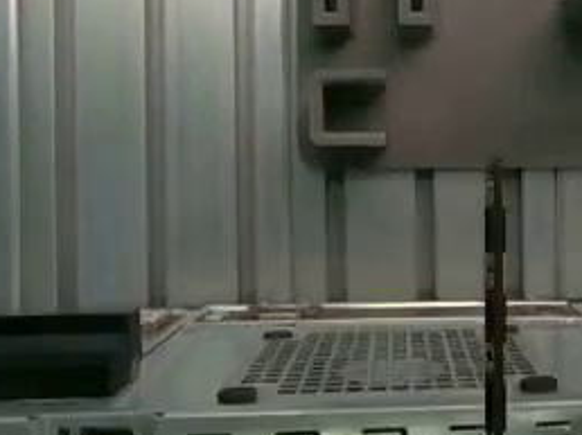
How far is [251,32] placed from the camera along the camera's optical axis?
39.8 centimetres

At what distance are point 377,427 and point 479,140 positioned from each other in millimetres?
188

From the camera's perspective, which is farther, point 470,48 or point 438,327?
point 470,48

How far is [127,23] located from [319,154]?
0.335 ft

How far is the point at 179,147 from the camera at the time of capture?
1.327 feet

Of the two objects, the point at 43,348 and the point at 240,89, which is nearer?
the point at 43,348

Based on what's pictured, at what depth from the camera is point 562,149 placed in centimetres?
38.2

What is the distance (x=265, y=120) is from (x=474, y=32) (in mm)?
100

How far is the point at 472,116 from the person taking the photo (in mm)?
385

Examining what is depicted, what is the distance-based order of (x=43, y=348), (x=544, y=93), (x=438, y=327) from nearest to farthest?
(x=43, y=348)
(x=438, y=327)
(x=544, y=93)

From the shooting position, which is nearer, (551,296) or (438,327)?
(438,327)

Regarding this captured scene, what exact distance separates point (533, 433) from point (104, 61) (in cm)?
26.1

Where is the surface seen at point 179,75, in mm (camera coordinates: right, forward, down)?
(-48, 403, -63)

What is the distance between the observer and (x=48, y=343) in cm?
27.1

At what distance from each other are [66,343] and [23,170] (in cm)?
16.3

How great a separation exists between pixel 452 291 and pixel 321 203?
70mm

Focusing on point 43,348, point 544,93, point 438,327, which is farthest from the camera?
point 544,93

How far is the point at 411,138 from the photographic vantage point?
0.389 m

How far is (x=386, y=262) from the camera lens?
1.303ft

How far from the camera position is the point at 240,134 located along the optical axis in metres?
0.401

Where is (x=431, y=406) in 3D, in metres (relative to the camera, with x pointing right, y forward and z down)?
(0.036, 0.230, 0.048)

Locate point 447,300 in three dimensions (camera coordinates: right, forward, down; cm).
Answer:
(6.9, 39.2, 3.7)

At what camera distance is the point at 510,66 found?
38.1 cm
